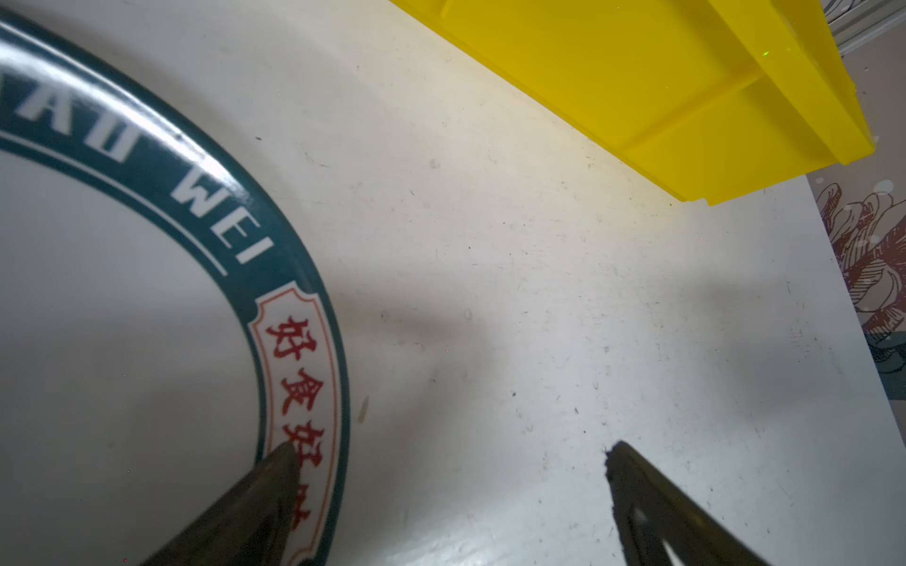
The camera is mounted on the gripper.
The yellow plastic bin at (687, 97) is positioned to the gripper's right.
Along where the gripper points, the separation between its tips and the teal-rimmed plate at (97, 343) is 0.008 m.
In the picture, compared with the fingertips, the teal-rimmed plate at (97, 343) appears higher.
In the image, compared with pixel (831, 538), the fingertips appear higher.
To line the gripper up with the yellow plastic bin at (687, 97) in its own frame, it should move 0.137 m to the right and 0.091 m up.
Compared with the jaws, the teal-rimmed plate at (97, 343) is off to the left.
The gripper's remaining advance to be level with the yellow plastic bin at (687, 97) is 0.141 m.
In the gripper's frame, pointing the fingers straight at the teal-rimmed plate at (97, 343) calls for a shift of 0.093 m to the left and 0.035 m up.
